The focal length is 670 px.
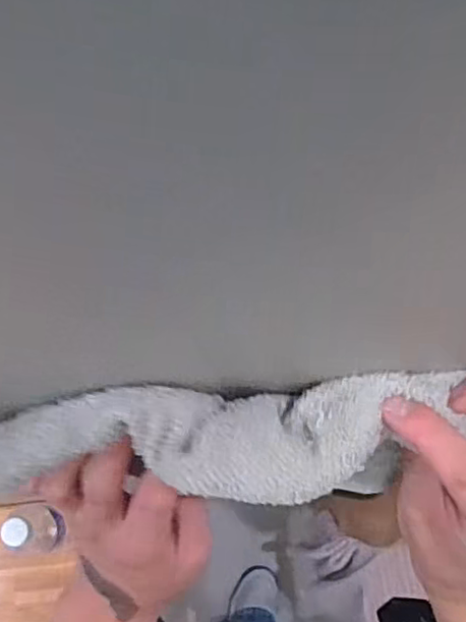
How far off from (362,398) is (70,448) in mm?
113

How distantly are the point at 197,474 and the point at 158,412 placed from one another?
0.026 meters

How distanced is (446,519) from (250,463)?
10.7cm

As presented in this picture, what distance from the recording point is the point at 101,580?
1.154 feet

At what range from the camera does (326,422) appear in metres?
0.264

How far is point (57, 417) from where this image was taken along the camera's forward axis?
0.243 metres

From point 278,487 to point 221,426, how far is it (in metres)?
0.032

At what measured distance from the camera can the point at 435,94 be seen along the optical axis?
631mm

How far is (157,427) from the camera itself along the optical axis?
237 mm

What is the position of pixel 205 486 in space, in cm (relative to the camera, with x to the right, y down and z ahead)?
(-1.0, 6.4, 23.8)

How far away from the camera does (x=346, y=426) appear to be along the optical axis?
261mm

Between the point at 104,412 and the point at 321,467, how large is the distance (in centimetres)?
8.5

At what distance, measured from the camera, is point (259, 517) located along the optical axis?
156.8 centimetres

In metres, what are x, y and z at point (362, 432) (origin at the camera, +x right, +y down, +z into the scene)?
(0.051, 0.048, 0.262)

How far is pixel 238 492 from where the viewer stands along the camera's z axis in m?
0.242

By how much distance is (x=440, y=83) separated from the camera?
2.048 ft

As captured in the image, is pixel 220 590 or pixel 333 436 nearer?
pixel 333 436

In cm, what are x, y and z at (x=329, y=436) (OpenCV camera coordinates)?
(3.8, 4.9, 26.0)

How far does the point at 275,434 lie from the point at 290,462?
0.012 m
